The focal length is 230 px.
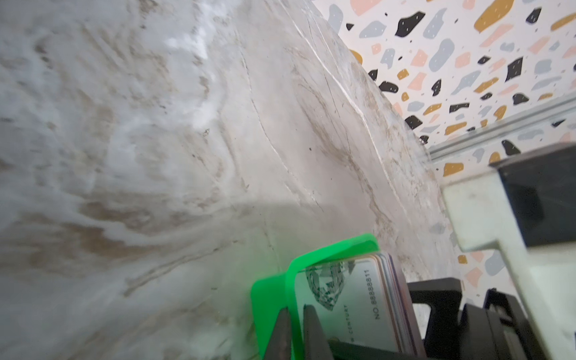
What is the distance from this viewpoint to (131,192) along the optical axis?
9.8 cm

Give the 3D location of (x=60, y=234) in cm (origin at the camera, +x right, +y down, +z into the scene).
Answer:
(-7.7, 1.7, 7.9)

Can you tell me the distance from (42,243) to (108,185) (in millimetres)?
26

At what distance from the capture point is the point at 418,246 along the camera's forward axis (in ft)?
1.125

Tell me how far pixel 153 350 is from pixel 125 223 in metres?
0.047

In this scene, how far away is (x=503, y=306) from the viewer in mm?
121

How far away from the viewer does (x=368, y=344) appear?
0.098m

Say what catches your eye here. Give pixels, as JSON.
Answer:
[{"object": "green tray", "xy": [271, 295]}]

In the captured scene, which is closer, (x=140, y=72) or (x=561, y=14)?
(x=140, y=72)

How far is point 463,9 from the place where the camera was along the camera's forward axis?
0.346m

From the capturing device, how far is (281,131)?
0.183 meters

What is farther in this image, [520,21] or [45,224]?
[520,21]

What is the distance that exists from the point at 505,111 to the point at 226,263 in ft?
2.372

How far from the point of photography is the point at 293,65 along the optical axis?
0.226 metres

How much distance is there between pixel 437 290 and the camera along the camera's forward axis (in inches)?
5.22

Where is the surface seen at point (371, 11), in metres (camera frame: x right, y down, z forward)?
(0.127, -0.238, 0.351)

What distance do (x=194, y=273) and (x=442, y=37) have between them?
0.491 meters

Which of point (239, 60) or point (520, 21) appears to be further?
point (520, 21)
